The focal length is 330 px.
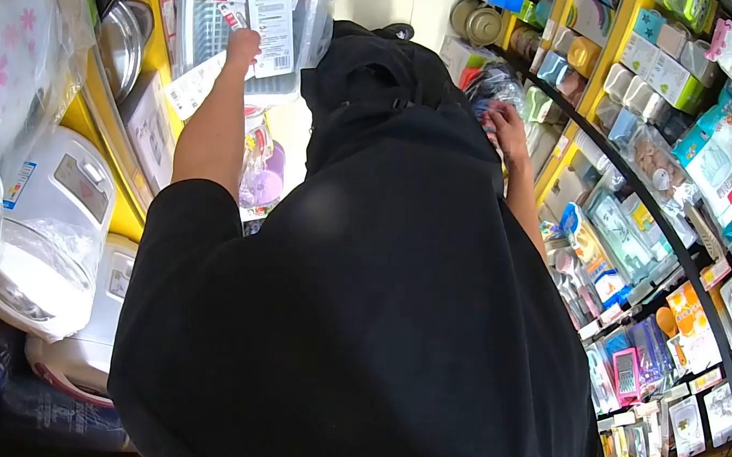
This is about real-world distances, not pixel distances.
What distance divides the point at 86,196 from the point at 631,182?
3.780 feet

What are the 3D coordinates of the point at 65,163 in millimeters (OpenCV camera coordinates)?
(-316, -75, 239)

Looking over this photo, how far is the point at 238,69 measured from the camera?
43.5cm

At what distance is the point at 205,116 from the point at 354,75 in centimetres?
27.2

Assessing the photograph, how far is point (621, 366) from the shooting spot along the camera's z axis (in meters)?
0.765

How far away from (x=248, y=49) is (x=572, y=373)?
2.048ft

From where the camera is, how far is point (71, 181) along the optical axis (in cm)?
24.2

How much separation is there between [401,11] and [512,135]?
903mm

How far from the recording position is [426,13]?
109.6 cm

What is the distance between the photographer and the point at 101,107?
11.60 inches

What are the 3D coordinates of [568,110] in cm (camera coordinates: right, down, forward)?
(68.0, -39.8, 91.1)

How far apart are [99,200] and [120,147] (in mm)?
101

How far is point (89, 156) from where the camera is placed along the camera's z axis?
10.97 inches

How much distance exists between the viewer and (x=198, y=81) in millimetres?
581

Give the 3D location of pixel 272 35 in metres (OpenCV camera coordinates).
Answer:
(-0.186, -0.407, 0.590)

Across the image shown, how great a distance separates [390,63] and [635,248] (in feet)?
2.888

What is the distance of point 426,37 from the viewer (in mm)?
1167

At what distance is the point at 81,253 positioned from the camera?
23.4cm
